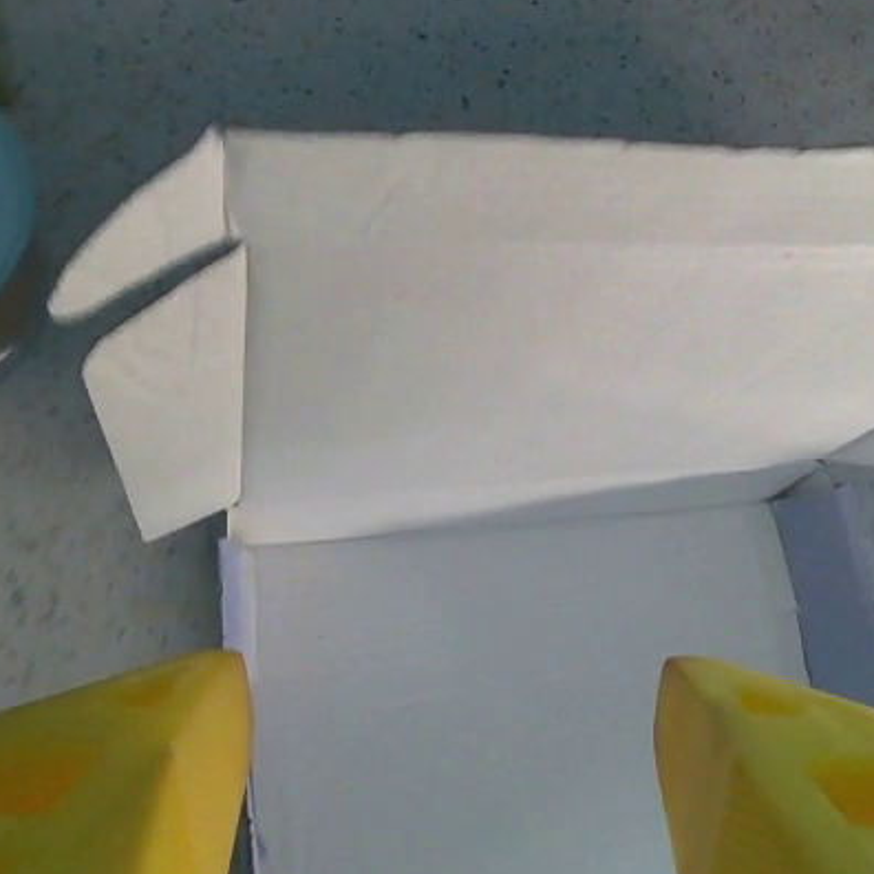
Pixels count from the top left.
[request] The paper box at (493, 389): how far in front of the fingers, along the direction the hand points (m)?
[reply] About 0.098 meters.
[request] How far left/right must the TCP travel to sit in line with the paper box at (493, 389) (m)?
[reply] Probably 0.008 meters right.
